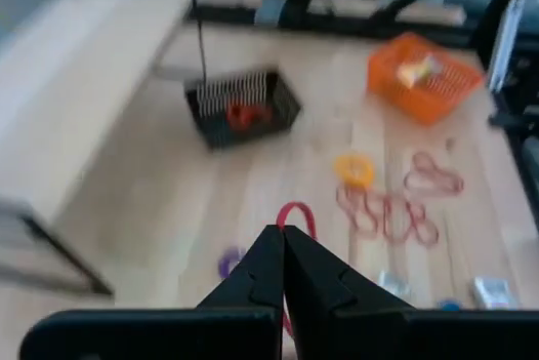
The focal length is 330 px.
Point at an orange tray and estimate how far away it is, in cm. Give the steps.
Location: (428, 100)
Opposite edges: (377, 50), (459, 102)
Size in the image = sqrt((459 - 377)^2 + (102 - 50)^2) = 97 px
Physical size ≈ 15.5 cm
Depth = focal length * physical size / size in the image = 330 * 15.5 / 97 = 52.7 cm
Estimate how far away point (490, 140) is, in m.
0.515
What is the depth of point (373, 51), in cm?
65.7
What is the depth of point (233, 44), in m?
0.669
